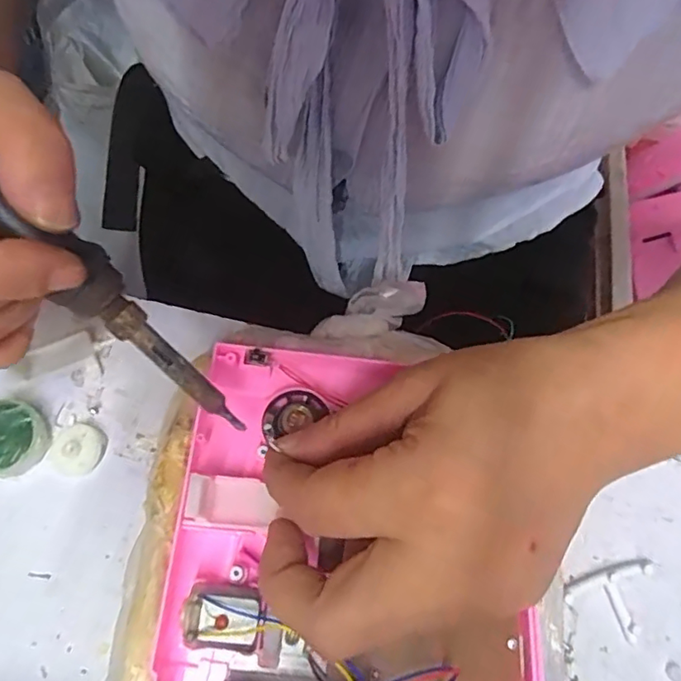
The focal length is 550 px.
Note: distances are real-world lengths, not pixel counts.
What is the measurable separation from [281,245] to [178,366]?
0.23 m

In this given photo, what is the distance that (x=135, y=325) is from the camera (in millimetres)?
179

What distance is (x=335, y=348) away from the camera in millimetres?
238

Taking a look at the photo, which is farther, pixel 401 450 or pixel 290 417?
pixel 290 417

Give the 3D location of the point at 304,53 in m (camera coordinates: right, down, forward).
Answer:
(-0.013, -0.101, 0.188)

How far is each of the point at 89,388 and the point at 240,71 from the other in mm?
164

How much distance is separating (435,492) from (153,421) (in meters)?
0.16

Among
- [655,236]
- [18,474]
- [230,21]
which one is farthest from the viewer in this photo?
[655,236]

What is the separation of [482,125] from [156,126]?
0.783 feet

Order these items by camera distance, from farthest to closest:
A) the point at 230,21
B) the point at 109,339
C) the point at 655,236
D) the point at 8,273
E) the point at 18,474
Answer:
1. the point at 655,236
2. the point at 109,339
3. the point at 18,474
4. the point at 230,21
5. the point at 8,273

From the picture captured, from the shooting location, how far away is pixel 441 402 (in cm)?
17.1

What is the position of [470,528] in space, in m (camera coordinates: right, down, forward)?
(0.035, 0.051, 0.154)

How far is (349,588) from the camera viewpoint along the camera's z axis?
0.525ft

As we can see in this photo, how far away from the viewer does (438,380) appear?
18.5 cm

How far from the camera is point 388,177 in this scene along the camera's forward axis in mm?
233

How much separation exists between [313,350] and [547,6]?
0.15 m

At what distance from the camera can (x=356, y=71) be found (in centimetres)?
22.0

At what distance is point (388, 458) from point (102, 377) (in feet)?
0.55

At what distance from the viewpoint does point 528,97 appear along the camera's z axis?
8.75 inches

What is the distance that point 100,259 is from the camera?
0.555 feet

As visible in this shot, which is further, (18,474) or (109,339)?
(109,339)

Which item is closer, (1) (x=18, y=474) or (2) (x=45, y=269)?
(2) (x=45, y=269)

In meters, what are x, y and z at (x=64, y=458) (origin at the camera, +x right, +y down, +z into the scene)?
(-0.125, 0.053, 0.243)
